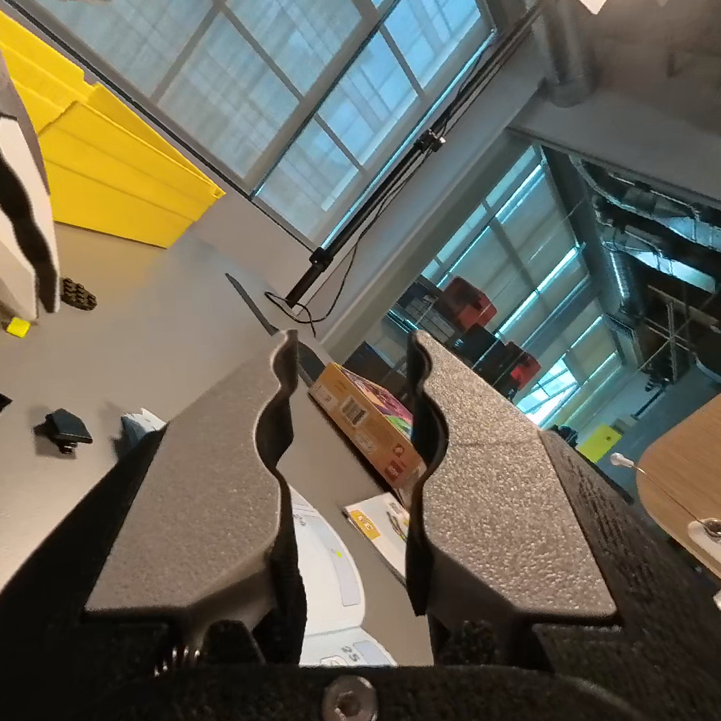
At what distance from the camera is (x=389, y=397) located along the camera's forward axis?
586 millimetres

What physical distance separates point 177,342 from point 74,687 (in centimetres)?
35.9

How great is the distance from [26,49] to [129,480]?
616 mm

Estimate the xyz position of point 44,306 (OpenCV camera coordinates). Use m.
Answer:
(-0.179, -0.029, 0.267)

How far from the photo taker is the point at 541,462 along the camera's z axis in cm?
8.6

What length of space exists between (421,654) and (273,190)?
3419mm

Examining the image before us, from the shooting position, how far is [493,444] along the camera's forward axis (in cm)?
9.1

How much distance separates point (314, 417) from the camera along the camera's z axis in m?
0.487

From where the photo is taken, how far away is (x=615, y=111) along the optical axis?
10.329 ft

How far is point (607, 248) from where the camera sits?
4945mm

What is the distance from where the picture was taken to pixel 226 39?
8.901 ft

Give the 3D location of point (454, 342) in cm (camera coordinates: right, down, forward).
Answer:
(79.7, -13.6, 407.6)

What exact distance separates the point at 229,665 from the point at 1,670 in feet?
0.093

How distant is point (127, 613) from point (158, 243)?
592 millimetres

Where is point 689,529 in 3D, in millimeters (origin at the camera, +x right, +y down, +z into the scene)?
(224, 117, 324)

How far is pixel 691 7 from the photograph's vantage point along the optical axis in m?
2.658

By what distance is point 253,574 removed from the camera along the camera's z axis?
6.7 cm
